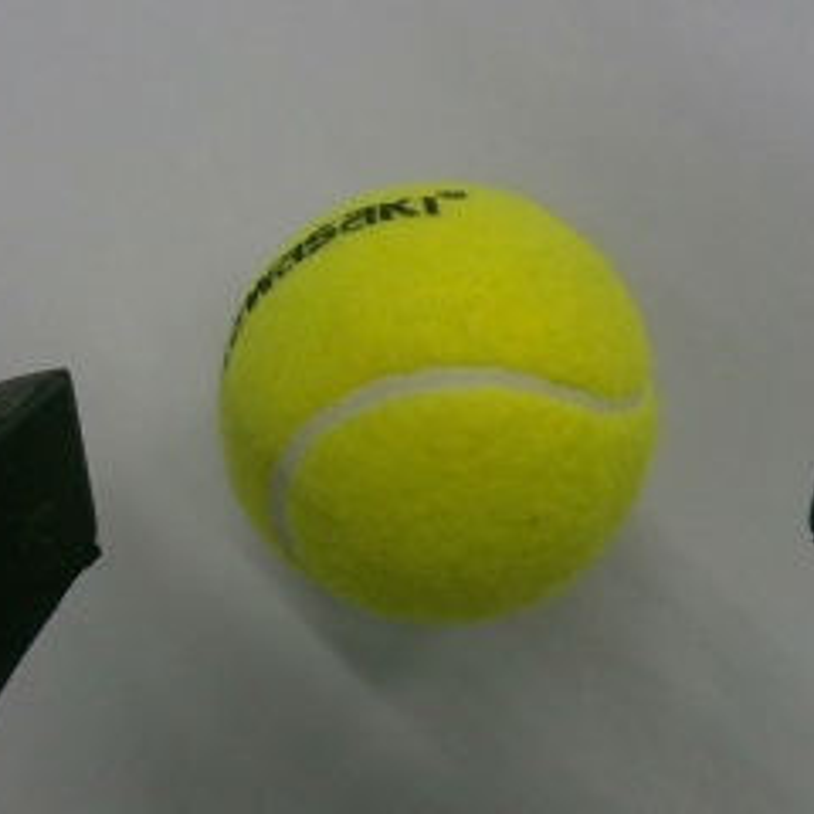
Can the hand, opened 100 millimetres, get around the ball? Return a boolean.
true
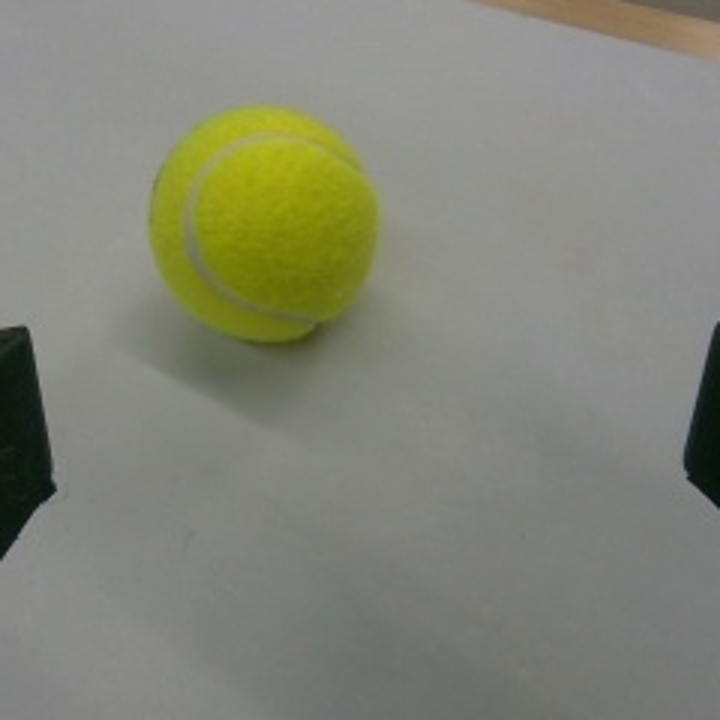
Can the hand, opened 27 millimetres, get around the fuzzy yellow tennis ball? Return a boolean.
false
